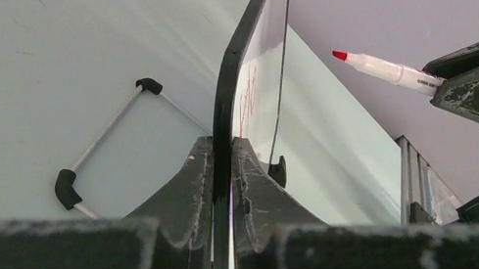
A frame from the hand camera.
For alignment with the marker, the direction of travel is right.
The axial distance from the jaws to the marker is 5 cm.
